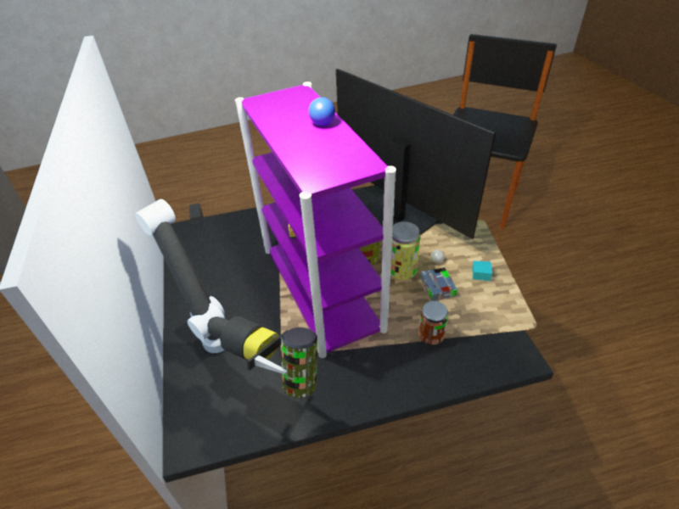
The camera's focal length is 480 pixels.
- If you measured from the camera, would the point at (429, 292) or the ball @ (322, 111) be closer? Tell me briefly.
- The closer one is the ball @ (322, 111).
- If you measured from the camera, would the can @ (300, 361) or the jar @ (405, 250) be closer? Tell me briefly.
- The closer one is the can.
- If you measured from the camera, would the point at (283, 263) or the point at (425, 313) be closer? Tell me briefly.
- The closer one is the point at (425, 313).
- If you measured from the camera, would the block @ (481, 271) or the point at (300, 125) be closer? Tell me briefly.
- The closer one is the point at (300, 125).
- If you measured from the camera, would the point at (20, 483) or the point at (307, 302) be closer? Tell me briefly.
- The closer one is the point at (307, 302).
